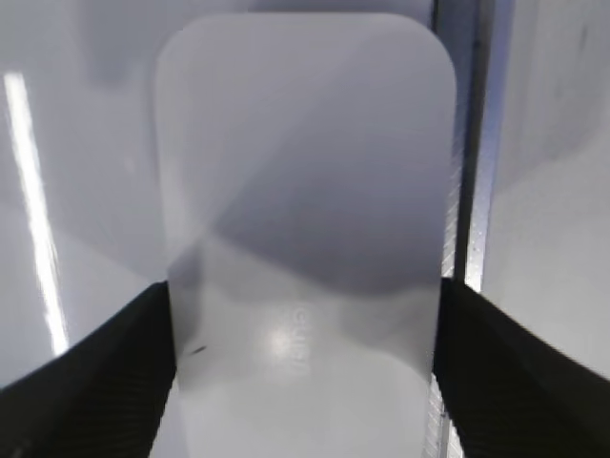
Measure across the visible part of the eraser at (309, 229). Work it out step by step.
True size ≈ 5.9 cm
Endpoints: (166, 229), (443, 229)
Size in the image = 443 - 166 = 277 px
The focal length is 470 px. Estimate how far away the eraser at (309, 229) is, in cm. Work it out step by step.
Distance = focal length · true size / size in the image = 470 · 5.9 / 277 = 10.0 cm
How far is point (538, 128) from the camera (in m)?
0.13
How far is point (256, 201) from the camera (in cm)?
9.7
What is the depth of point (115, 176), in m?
0.13
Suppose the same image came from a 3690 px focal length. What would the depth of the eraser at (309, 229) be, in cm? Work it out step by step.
Distance = focal length · true size / size in the image = 3690 · 5.9 / 277 = 78.6 cm
